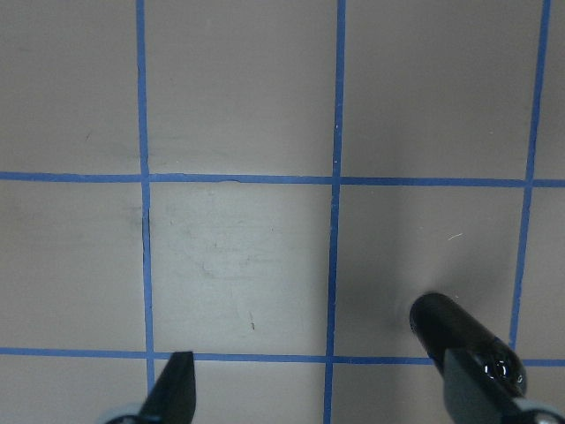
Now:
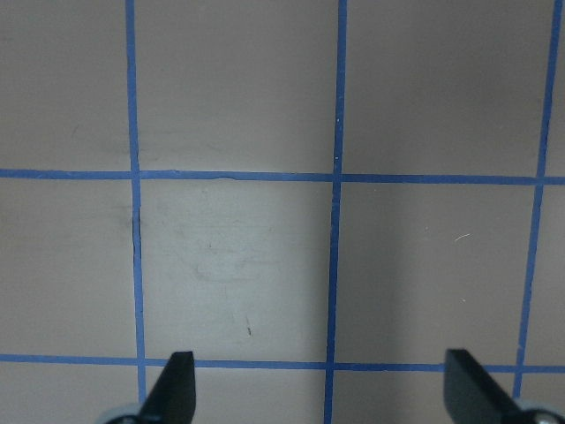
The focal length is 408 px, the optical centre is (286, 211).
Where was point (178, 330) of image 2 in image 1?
[185, 325]
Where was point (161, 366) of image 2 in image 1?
[169, 359]
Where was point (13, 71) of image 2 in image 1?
[30, 80]
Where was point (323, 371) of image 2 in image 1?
[323, 364]
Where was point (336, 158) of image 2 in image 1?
[335, 162]
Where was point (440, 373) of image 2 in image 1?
[436, 366]
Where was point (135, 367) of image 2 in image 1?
[144, 360]
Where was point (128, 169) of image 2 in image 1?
[138, 172]
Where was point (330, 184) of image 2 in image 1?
[330, 186]
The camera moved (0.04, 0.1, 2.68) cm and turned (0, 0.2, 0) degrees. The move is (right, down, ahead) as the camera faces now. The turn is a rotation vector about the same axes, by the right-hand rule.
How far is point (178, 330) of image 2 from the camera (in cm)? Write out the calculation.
In image 1: (185, 325)
Lens distortion: small
With the camera's turn undone = (185, 325) rotated by (0, -0.2, 0) degrees = (183, 325)
Disparity in x = 183 − 178 = 5 px, too small to triangulate
Depth ≈ 51.4 cm
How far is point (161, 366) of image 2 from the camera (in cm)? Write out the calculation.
In image 1: (169, 359)
Lens distortion: small
With the camera's turn undone = (169, 359) rotated by (0, -0.2, 0) degrees = (167, 359)
Disparity in y = 359 − 366 = -7 px, too small to triangulate
Depth ≈ 52.0 cm
